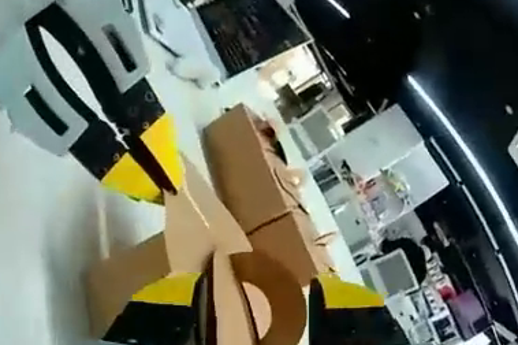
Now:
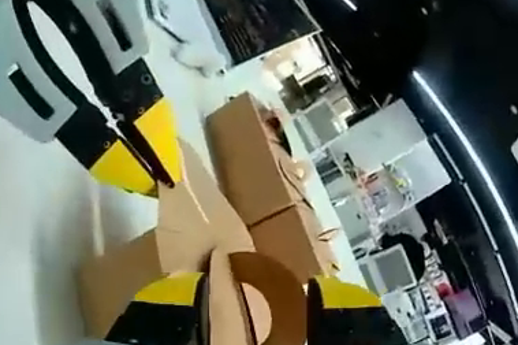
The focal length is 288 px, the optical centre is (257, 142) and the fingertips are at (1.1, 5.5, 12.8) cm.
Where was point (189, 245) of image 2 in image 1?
[191, 248]
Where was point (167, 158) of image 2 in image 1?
[170, 168]
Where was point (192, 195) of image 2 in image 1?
[192, 202]
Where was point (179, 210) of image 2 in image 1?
[181, 215]
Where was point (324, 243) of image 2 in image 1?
[321, 247]
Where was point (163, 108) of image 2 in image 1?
[165, 124]
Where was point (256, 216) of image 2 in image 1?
[254, 223]
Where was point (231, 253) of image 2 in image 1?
[232, 254]
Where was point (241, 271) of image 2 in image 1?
[242, 271]
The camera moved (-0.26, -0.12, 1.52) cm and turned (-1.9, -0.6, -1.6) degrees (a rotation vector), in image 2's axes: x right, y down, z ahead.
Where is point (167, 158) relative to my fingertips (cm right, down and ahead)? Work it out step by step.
In image 1: (170, 168)
Lens distortion: small
Without the rotation = (170, 168) rotated by (1.9, 0.6, 1.6) degrees = (173, 156)
Parallax in x = 173 − 167 = 6 px, too small to triangulate
Estimated depth ≈ 14.2 cm
Right of the camera ≈ -4.6 cm
Down from the camera ≈ 0.8 cm
Offset = (right, down, depth) − fingertips = (-4.6, 0.8, 14.2) − (1.1, 5.5, 12.8) = (-5.7, -4.7, 1.4) cm
If I closed now, would that point be between the fingertips? no
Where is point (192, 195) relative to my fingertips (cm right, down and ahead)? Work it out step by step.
In image 1: (192, 202)
Lens distortion: small
Without the rotation = (192, 202) rotated by (1.9, 0.6, 1.6) degrees = (194, 190)
Parallax in y = 190 − 195 = -5 px, too small to triangulate
Estimated depth ≈ 16.4 cm
Right of the camera = (x − centre x) × depth / focal length = (192 − 257) × 16.4 / 288 = -3.7 cm
Down from the camera = (y − centre y) × depth / focal length = (195 − 142) × 16.4 / 288 = 3.0 cm
Offset = (right, down, depth) − fingertips = (-3.7, 3.0, 16.4) − (1.1, 5.5, 12.8) = (-4.8, -2.5, 3.6) cm
If I closed now, would that point be between the fingertips? no
